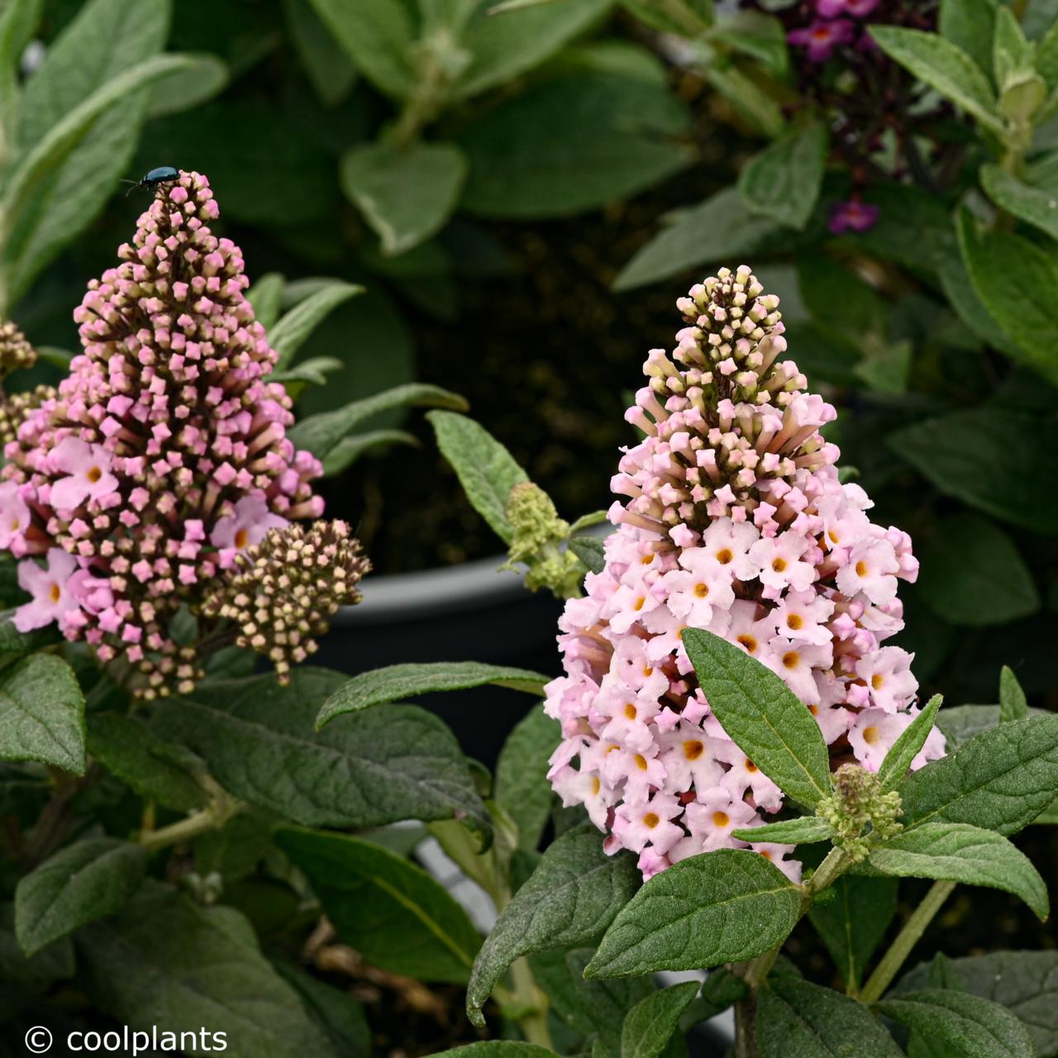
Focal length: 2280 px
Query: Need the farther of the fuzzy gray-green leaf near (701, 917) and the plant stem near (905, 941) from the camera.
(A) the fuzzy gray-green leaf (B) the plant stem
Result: B
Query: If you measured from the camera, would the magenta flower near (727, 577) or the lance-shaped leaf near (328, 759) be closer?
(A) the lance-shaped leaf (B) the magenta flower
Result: B
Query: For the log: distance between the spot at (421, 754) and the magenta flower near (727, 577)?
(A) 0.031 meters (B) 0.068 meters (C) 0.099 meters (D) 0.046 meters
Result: C
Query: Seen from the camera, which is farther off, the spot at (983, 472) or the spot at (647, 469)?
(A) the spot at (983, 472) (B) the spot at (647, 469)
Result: A
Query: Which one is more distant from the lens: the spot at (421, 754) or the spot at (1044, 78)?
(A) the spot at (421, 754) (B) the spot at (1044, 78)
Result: B
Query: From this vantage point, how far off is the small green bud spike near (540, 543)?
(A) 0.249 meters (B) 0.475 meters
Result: B
